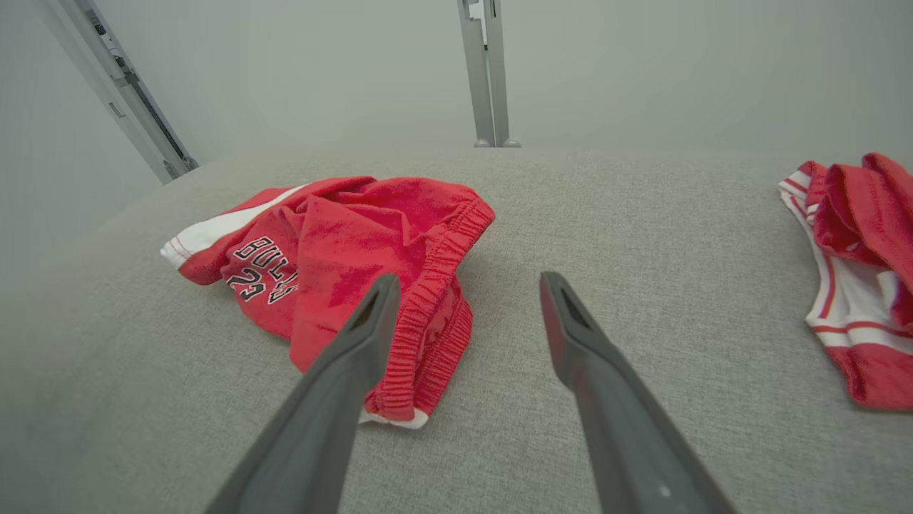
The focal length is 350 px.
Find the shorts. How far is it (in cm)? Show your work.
Location: (356, 235)
Edge pixels: (289, 340), (422, 178)
Apparent span = sqrt((422 - 289)^2 + (340 - 178)^2) = 210 px
Physical span ≈ 12.8 cm
Distance = focal length * physical span / apparent span = 350 * 12.8 / 210 = 21.3 cm
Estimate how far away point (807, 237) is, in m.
0.241
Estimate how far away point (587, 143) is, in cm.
72.0
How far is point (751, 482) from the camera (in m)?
0.147
